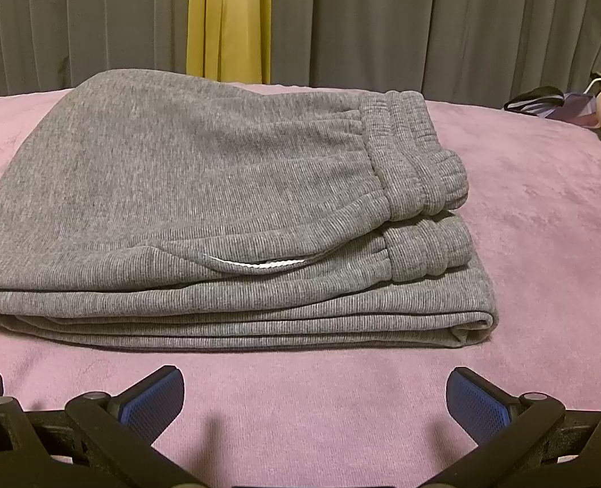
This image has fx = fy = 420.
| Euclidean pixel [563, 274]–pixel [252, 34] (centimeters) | 114.2 |
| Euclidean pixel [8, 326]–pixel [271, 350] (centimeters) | 16.9 |
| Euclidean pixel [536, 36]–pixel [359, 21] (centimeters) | 64.5 |
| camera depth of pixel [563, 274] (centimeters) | 31.0 |
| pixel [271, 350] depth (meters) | 0.240 |
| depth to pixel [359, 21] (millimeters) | 1165 |
